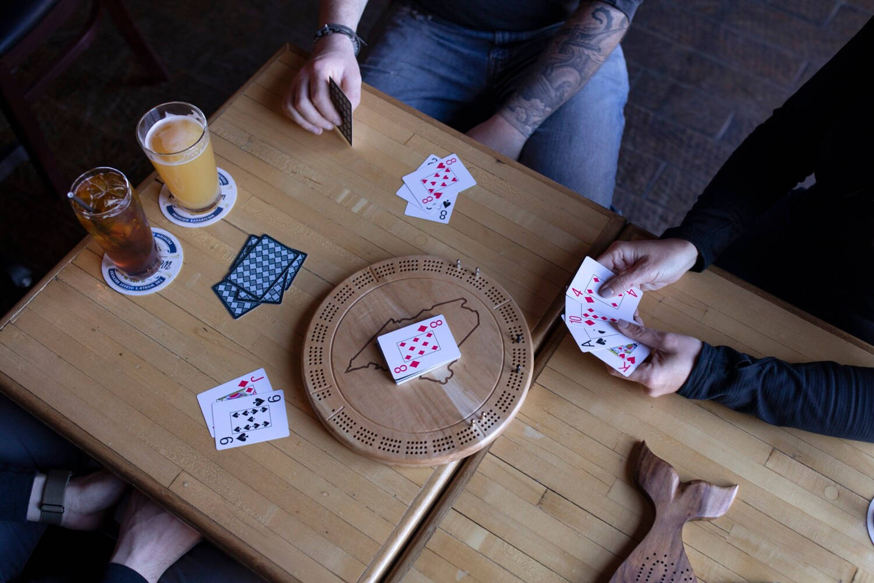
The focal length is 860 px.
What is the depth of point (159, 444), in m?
0.951
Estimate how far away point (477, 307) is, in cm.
102.8
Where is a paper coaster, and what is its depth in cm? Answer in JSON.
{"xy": [157, 277], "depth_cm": 104.7}
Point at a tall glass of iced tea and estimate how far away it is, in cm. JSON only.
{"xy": [116, 221], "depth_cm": 97.0}
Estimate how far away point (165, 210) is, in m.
1.095
